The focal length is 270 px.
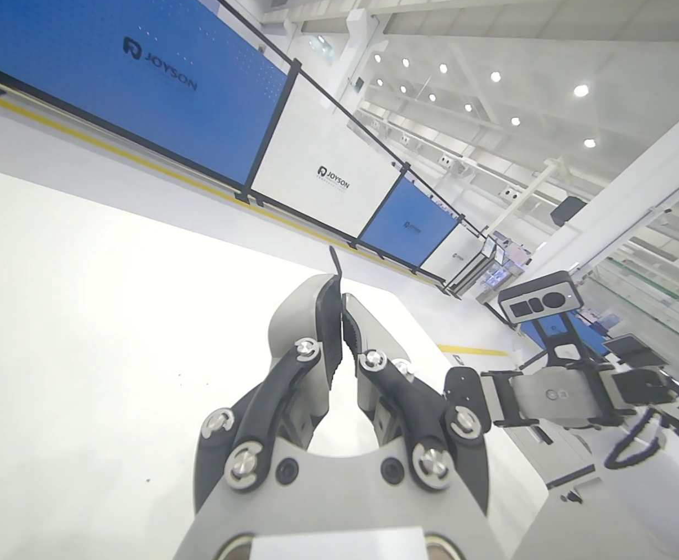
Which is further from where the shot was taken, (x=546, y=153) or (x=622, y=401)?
(x=546, y=153)

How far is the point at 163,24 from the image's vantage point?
1.441 meters

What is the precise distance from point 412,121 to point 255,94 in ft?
16.654

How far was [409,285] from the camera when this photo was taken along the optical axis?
9.100 ft

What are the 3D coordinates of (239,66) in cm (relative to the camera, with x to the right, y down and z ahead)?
(-63.3, -134.2, 163.3)

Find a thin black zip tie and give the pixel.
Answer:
(335,260)

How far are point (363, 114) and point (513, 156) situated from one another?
3.139 m

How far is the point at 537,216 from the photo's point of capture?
418.8cm

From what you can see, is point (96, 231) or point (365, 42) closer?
point (96, 231)

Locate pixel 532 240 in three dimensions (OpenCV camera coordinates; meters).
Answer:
(3.165, -0.650, 4.089)

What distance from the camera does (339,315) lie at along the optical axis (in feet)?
0.393

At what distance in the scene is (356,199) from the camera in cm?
239.2

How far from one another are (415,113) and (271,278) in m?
6.656

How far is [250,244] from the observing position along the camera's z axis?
1.629m

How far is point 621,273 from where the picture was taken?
3.495 m

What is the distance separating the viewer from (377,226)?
2.655m

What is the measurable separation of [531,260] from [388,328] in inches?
139.02

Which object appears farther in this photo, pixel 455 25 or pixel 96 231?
pixel 455 25
